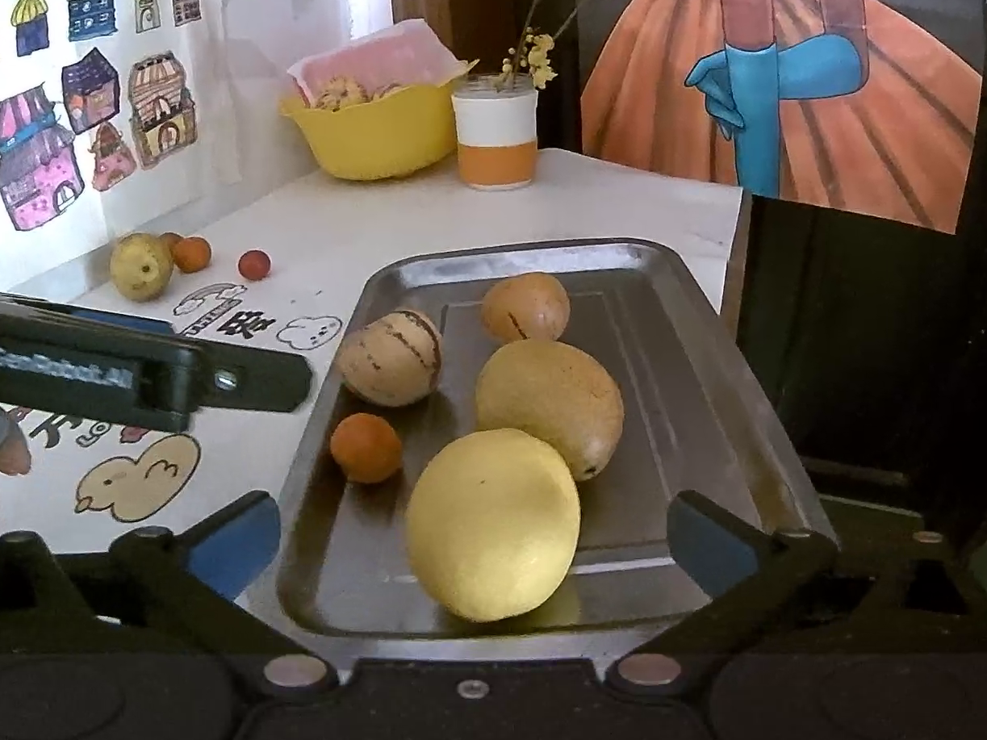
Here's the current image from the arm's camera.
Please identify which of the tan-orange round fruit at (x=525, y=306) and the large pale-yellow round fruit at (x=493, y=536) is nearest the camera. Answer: large pale-yellow round fruit
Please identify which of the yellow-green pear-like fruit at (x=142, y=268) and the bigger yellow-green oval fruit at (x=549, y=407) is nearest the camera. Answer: bigger yellow-green oval fruit
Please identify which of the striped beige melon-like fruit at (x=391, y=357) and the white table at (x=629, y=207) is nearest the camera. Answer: striped beige melon-like fruit
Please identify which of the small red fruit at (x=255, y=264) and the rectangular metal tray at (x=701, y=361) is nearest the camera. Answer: rectangular metal tray
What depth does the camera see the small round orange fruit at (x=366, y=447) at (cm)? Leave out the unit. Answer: 24.1
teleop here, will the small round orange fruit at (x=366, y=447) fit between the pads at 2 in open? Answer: Yes.
